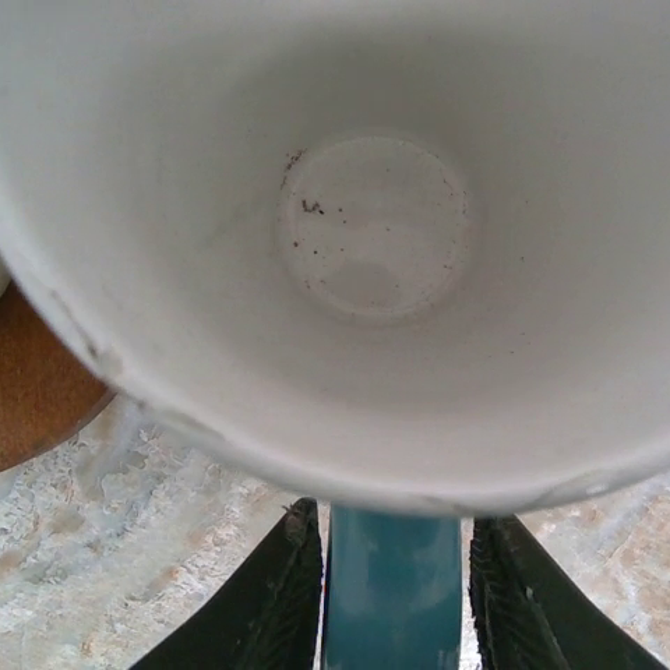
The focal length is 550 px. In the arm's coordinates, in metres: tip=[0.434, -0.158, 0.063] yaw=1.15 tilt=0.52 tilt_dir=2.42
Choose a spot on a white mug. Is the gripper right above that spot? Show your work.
White mug: at (441, 257)
Where the gripper would land: (396, 526)
Offset right in the image: about 0.020 m
Offset up in the image: about 0.054 m
Image right, in the arm's axes = (cos(yaw), sin(yaw)) = (cos(1.15), sin(1.15)) = (0.408, 0.913)
Image up, in the arm's axes = (-sin(yaw), cos(yaw)) = (-0.913, 0.408)
Move = offset right * image right + offset up * image up = 0.020 * (0.408, 0.913) + 0.054 * (-0.913, 0.408) = (-0.041, 0.040) m
New position = tip + move = (0.434, -0.158) + (-0.041, 0.040) = (0.393, -0.118) m
Distance to move = sqrt((-0.041)^2 + 0.040^2) = 0.057 m
Lined up (within 0.02 m)? 0.057 >= 0.02, so no
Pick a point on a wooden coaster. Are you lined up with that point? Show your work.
Wooden coaster: at (20, 394)
Where the gripper would land: (396, 526)
Offset right in the image: about -0.084 m
Offset up in the image: about 0.021 m
Image right, in the arm's axes = (cos(yaw), sin(yaw)) = (cos(1.15), sin(1.15)) = (0.408, 0.913)
Image up, in the arm's axes = (-sin(yaw), cos(yaw)) = (-0.913, 0.408)
Move = offset right * image right + offset up * image up = -0.084 * (0.408, 0.913) + 0.021 * (-0.913, 0.408) = (-0.053, -0.068) m
New position = tip + move = (0.434, -0.158) + (-0.053, -0.068) = (0.381, -0.226) m
Distance to move = sqrt((-0.053)^2 + (-0.068)^2) = 0.086 m
Lined up (within 0.02 m)? 0.086 >= 0.02, so no
